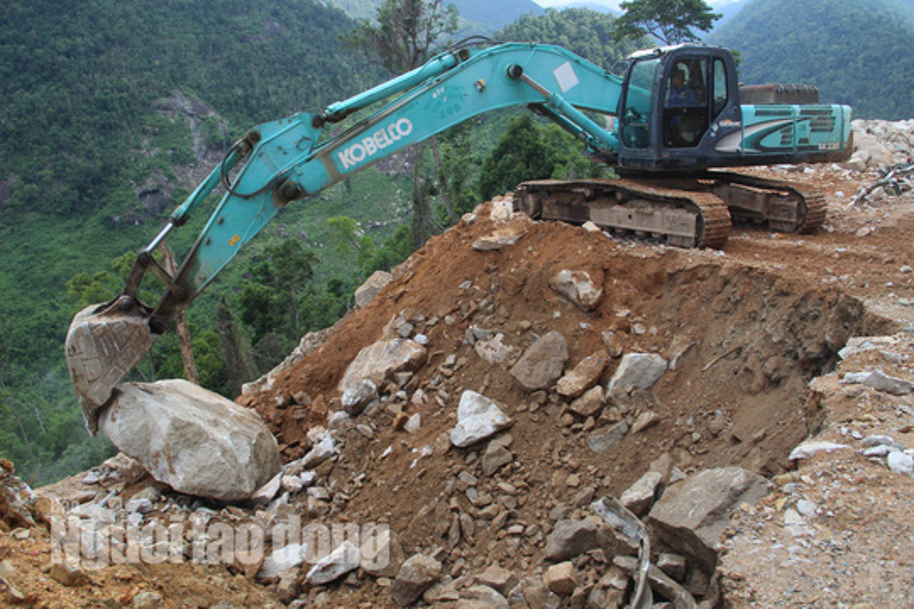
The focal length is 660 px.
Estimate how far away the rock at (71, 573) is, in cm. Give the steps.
Endpoints: (50, 568), (88, 583)
Actual size ≈ 20.4 cm
Size in pixels = √((88 - 50)² + (583 - 568)²) = 41 px
Depth = focal length × actual size / size in pixels = 660 × 20.4 / 41 = 328.4 cm
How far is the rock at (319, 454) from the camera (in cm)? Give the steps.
Endpoints: (302, 467), (335, 440)
Actual size ≈ 35.6 cm
Size in pixels = √((335 - 302)² + (467 - 440)²) = 43 px
Depth = focal length × actual size / size in pixels = 660 × 35.6 / 43 = 546.4 cm
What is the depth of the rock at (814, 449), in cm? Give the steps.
Endpoints: (789, 460), (847, 445)
Actual size ≈ 33.1 cm
Size in pixels = √((847 - 789)² + (460 - 445)²) = 60 px
Depth = focal length × actual size / size in pixels = 660 × 33.1 / 60 = 364.1 cm
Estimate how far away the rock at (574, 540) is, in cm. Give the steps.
Endpoints: (545, 540), (598, 540)
Actual size ≈ 34.5 cm
Size in pixels = 598 - 545 = 53 px
Depth = focal length × actual size / size in pixels = 660 × 34.5 / 53 = 429.6 cm
